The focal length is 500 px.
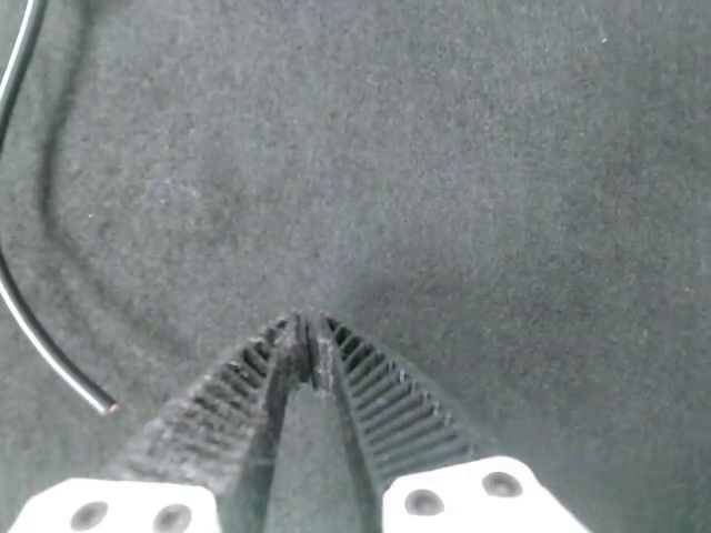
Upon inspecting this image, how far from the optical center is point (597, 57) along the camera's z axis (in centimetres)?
15.2

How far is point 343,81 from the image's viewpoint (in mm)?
150

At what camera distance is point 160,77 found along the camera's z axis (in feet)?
0.489

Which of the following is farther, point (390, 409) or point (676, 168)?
point (676, 168)

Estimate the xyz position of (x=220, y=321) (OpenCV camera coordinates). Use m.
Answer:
(-0.037, 0.018, 0.147)

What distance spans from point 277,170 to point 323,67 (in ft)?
0.111

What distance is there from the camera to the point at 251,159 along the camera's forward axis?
0.149m

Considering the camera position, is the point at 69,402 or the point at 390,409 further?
the point at 69,402

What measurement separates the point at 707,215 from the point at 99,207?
0.587 ft

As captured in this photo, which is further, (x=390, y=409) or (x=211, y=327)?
(x=211, y=327)

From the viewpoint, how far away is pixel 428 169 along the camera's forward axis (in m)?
0.149

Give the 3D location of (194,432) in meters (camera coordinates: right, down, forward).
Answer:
(-0.027, 0.030, 0.087)

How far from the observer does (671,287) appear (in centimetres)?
14.9

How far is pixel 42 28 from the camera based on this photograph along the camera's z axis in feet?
0.488

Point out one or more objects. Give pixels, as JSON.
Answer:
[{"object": "black cord", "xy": [19, 305]}]

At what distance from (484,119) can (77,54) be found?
12.2 cm

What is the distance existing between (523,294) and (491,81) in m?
0.064

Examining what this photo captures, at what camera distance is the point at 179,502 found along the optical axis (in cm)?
7.2
